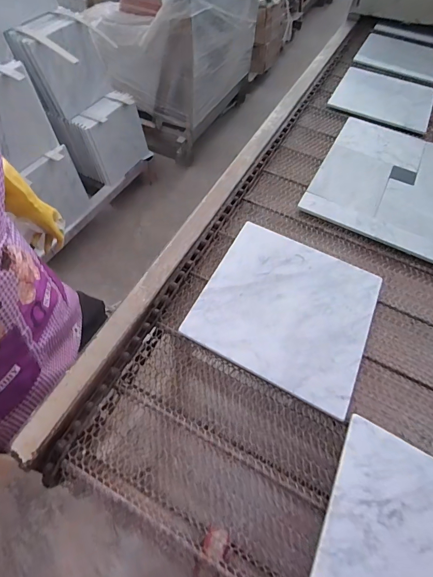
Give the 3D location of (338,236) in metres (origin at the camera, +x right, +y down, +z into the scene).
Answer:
(0.271, -0.120, 0.788)

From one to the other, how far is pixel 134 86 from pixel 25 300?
4.804 feet

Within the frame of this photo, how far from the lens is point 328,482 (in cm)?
54.7

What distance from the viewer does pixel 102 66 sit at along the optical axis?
1.40 meters

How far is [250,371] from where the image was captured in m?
0.61

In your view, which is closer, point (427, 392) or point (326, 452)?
point (326, 452)

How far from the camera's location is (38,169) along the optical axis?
3.946 feet

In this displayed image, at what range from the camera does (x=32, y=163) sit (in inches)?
47.47

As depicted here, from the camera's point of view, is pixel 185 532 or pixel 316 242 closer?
pixel 185 532

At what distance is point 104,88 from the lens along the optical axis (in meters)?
1.46

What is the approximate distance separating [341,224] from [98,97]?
1253mm

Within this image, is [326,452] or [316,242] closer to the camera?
[326,452]

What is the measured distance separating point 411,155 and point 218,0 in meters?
1.15

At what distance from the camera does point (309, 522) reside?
1.744ft

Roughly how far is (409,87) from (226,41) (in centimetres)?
101.7

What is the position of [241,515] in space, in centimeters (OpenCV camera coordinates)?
(3.2, 30.8, 52.7)

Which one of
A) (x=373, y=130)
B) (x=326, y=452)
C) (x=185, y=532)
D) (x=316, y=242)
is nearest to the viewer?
(x=185, y=532)

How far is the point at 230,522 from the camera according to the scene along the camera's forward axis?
522mm

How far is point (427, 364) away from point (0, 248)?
2.423 ft

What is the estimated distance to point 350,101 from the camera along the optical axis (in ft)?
3.56

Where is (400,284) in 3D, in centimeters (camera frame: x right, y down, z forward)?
(37.5, -1.3, 73.9)

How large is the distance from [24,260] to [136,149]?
1222mm

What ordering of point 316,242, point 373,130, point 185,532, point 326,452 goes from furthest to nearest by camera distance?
point 373,130 > point 316,242 > point 326,452 > point 185,532
